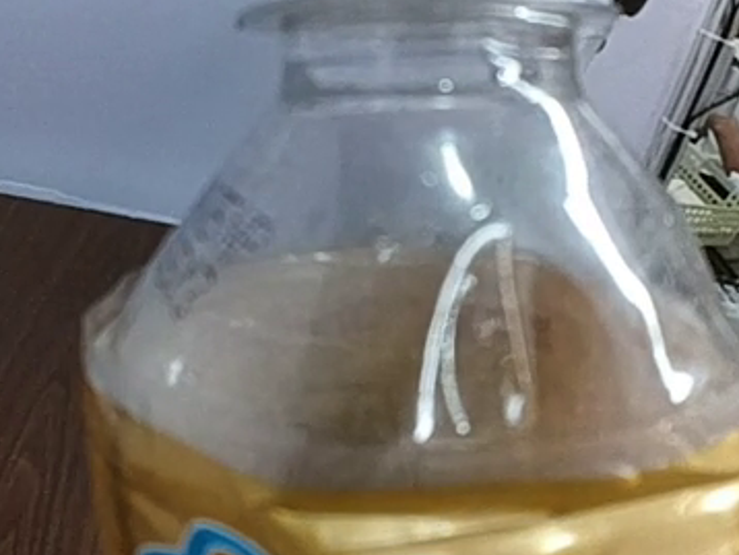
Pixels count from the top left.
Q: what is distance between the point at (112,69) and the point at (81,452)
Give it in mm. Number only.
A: 407
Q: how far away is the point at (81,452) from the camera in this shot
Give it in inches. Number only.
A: 18
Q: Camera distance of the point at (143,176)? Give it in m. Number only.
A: 0.73
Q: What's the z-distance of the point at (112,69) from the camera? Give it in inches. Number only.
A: 26
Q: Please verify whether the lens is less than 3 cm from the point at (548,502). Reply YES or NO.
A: NO
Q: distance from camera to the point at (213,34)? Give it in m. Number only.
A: 0.66
